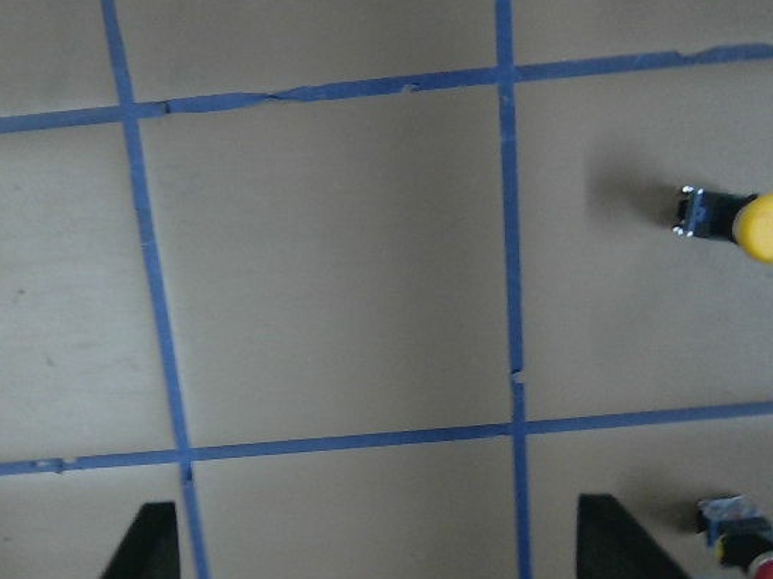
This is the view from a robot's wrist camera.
- Where do I need to move, side to side and up and down, to be pointing at the yellow cap in cm? A rough figure will do.
- 22 centimeters right and 6 centimeters up, roughly.
- How far is the yellow cap beyond where the jaws currently end, along the gripper axis in cm? A rough figure will do.
- 21 centimeters more.
